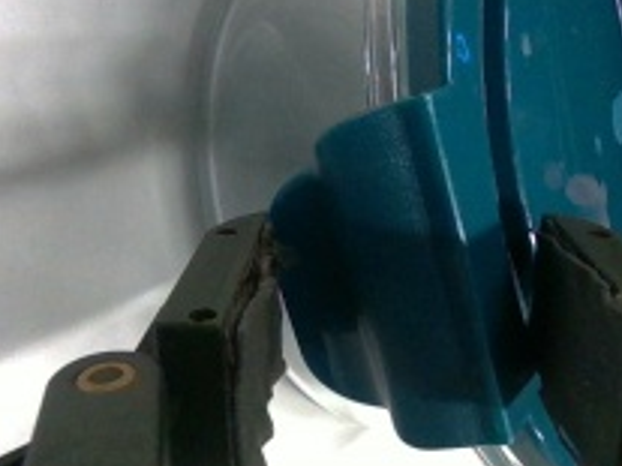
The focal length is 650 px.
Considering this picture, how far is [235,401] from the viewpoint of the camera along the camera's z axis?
7.2 centimetres

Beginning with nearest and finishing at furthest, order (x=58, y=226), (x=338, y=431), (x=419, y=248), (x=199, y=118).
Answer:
(x=419, y=248)
(x=58, y=226)
(x=199, y=118)
(x=338, y=431)

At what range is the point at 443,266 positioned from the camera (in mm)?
81

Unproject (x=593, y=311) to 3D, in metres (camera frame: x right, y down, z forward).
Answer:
(0.033, 0.009, 0.075)

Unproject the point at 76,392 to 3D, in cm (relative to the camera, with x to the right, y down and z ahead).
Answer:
(-2.2, 1.5, 6.2)

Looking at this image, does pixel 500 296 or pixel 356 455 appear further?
pixel 356 455

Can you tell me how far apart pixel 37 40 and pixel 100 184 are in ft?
0.09

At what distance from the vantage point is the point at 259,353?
0.08 metres

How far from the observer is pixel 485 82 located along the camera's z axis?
9.4 centimetres

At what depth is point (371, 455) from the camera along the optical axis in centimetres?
18.1

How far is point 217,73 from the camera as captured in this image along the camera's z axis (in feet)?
0.49

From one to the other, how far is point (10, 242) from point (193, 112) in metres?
0.05

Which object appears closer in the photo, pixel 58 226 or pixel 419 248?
pixel 419 248

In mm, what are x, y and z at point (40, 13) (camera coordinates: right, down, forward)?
(-46, -38, 115)

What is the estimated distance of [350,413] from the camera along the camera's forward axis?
0.18 m

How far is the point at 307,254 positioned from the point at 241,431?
3.1 cm

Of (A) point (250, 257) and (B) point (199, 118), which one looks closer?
(A) point (250, 257)

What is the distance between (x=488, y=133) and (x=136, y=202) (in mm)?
69

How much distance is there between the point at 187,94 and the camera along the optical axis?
141mm

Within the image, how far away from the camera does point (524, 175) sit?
4.15 inches

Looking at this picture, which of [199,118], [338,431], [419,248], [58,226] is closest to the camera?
[419,248]

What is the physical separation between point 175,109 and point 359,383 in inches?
2.82
